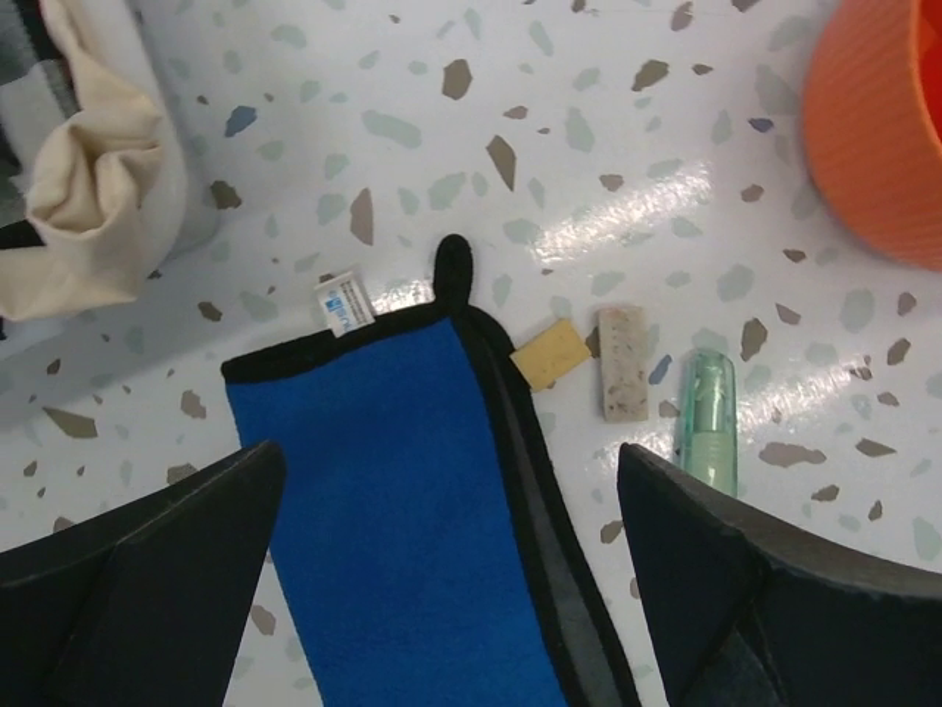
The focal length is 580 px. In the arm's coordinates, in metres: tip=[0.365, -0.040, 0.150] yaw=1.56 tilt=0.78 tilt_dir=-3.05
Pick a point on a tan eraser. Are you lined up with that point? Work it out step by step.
Tan eraser: pixel (557, 349)
Where the gripper would land, going straight down: (488, 391)
Gap right in the image ≈ 0.033 m
Gap up in the image ≈ 0.020 m
Image right, in the arm's axes = (cos(yaw), sin(yaw)) = (cos(1.56), sin(1.56)) = (0.011, 1.000)
Image up, in the arm's axes = (-sin(yaw), cos(yaw)) = (-1.000, 0.011)
Move = gap right · image right + gap up · image up = 0.033 · (0.011, 1.000) + 0.020 · (-1.000, 0.011) = (-0.020, 0.033) m
Goal = tip + move = (0.365, -0.040) + (-0.020, 0.033) = (0.345, -0.007) m
Length of the move = √((-0.020)² + 0.033²) = 0.039 m
Lined up (within 0.02 m)? 0.039 ≥ 0.02, so no
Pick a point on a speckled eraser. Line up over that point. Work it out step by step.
Speckled eraser: pixel (623, 330)
Where the gripper would land, going straight down: (488, 391)
Gap right in the image ≈ 0.063 m
Gap up in the image ≈ 0.030 m
Image right, in the arm's axes = (cos(yaw), sin(yaw)) = (cos(1.56), sin(1.56)) = (0.011, 1.000)
Image up, in the arm's axes = (-sin(yaw), cos(yaw)) = (-1.000, 0.011)
Move = gap right · image right + gap up · image up = 0.063 · (0.011, 1.000) + 0.030 · (-1.000, 0.011) = (-0.029, 0.063) m
Goal = tip + move = (0.365, -0.040) + (-0.029, 0.063) = (0.336, 0.023) m
Length of the move = √((-0.029)² + 0.063²) = 0.069 m
Already lined up (within 0.02 m)? 0.069 ≥ 0.02, so no
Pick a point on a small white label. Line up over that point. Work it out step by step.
Small white label: pixel (342, 298)
Where the gripper would land, going straight down: (488, 391)
Gap right in the image ≈ -0.071 m
Gap up in the image ≈ 0.045 m
Image right, in the arm's axes = (cos(yaw), sin(yaw)) = (cos(1.56), sin(1.56)) = (0.011, 1.000)
Image up, in the arm's axes = (-sin(yaw), cos(yaw)) = (-1.000, 0.011)
Move = gap right · image right + gap up · image up = -0.071 · (0.011, 1.000) + 0.045 · (-1.000, 0.011) = (-0.046, -0.071) m
Goal = tip + move = (0.365, -0.040) + (-0.046, -0.071) = (0.319, -0.111) m
Length of the move = √((-0.046)² + (-0.071)²) = 0.085 m
Already lined up (within 0.02 m)? 0.085 ≥ 0.02, so no
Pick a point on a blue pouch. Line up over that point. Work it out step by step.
Blue pouch: pixel (436, 578)
Where the gripper would land, going straight down: (488, 391)
Gap right in the image ≈ -0.026 m
Gap up in the image ≈ -0.095 m
Image right, in the arm's axes = (cos(yaw), sin(yaw)) = (cos(1.56), sin(1.56)) = (0.011, 1.000)
Image up, in the arm's axes = (-sin(yaw), cos(yaw)) = (-1.000, 0.011)
Move = gap right · image right + gap up · image up = -0.026 · (0.011, 1.000) + (-0.095) · (-1.000, 0.011) = (0.095, -0.027) m
Goal = tip + move = (0.365, -0.040) + (0.095, -0.027) = (0.460, -0.067) m
Length of the move = √(0.095² + (-0.027)²) = 0.099 m
Already lined up (within 0.02 m)? 0.099 ≥ 0.02, so no
